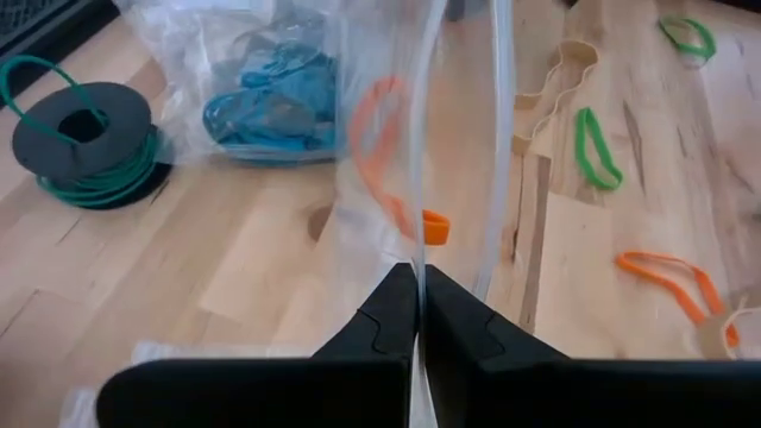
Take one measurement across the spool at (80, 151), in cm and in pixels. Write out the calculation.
Physical size ≈ 7.6 cm
Opposite edges: (46, 189), (135, 92)
Apparent size = √((135 - 46)² + (189 - 92)²) = 132 px
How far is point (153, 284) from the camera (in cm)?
20.5
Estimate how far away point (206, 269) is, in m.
0.212
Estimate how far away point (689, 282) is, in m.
0.241
